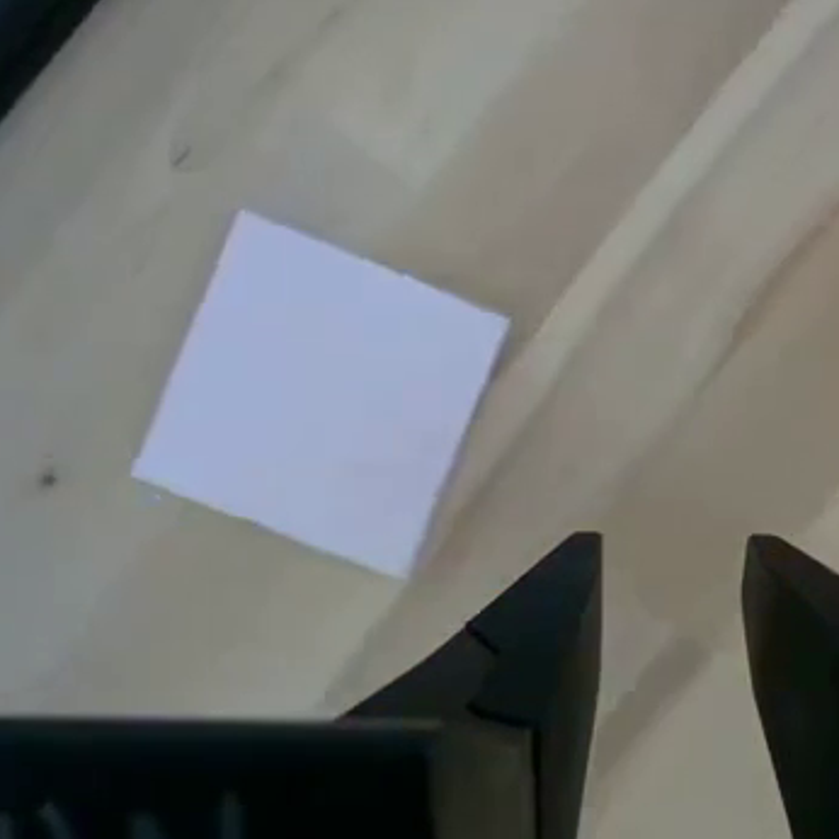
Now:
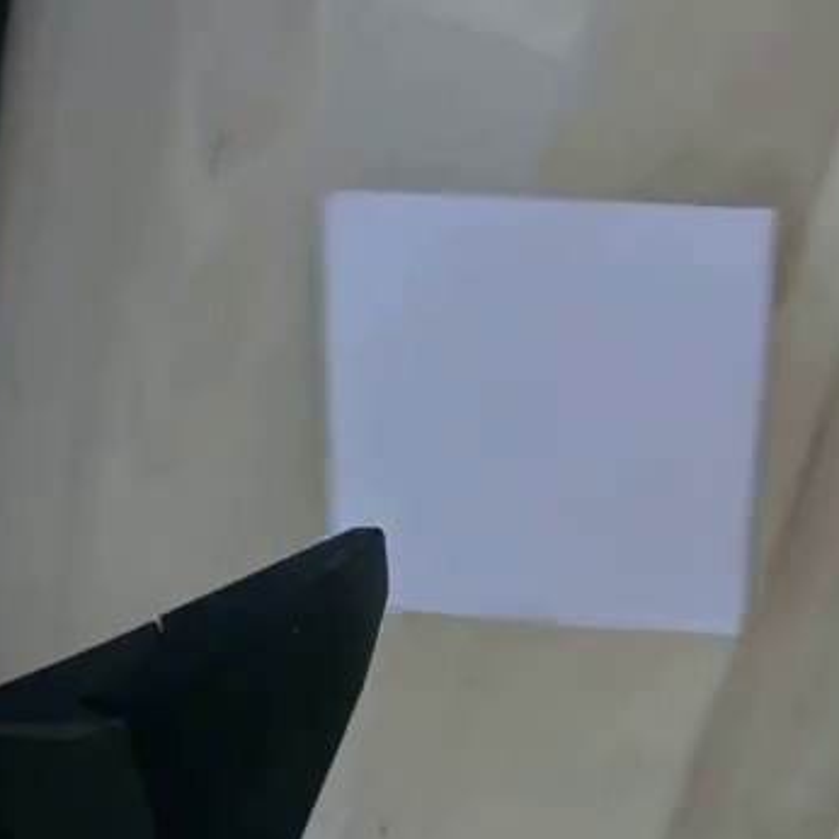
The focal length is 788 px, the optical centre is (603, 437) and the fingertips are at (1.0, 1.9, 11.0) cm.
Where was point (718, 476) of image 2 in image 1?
[424, 470]
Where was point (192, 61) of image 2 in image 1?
[185, 97]
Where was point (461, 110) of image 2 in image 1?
[341, 192]
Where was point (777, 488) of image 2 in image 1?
[459, 494]
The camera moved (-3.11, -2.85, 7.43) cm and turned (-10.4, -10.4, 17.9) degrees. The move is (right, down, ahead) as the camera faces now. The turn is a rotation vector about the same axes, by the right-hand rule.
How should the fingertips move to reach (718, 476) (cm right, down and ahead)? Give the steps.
In image 1: (424, 470)
Lens distortion: small
Without the rotation = (424, 470) rotated by (10.4, 10.4, -17.9) degrees = (564, 360)
Shift in x = 564 - 718 = -154 px
Pixels from centre = 564 - 603 = -39 px
Depth = (focal length * move right - pixels from centre * move ahead) / shift = (788 * (-3.11) - (-39) * 7.43) / (-154) = (-2450.68 - (-289.77)) / (-154) = -2160.91 / (-154) = 14.0 cm
Right of the camera = (x - centre x) * depth / focal length = (718 - 603) * 14.0 / 788 = 2.0 cm
Down from the camera = (y - centre y) * depth / focal length = (476 - 437) * 14.0 / 788 = 0.7 cm
Offset = (right, down, depth) - fingertips = (2.0, 0.7, 14.0) - (1.0, 1.9, 11.0) = (1.0, -1.2, 3.0) cm
Would the fingertips close on that exact spot? no
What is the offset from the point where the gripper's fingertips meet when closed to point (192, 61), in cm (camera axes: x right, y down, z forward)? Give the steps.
In image 1: (185, 97)
Lens distortion: small, but the shift is too small to rely on once the turn is undone
Estimated depth ~ 14.1 cm
Right of the camera = (x - centre x) * depth / focal length = (192 - 603) * 14.1 / 788 = -7.4 cm
Down from the camera = (y - centre y) * depth / focal length = (61 - 437) * 14.1 / 788 = -6.7 cm
Offset = (right, down, depth) - fingertips = (-7.4, -6.7, 14.1) - (1.0, 1.9, 11.0) = (-8.4, -8.6, 3.1) cm
Would the fingertips close on that exact spot? no
